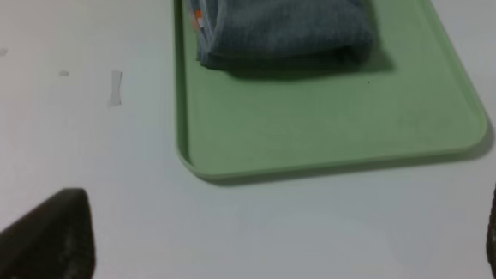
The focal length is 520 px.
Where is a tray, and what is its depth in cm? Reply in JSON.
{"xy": [409, 106], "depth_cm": 46.3}
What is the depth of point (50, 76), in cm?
47.1
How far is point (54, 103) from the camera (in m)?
0.453
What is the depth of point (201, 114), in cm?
45.1
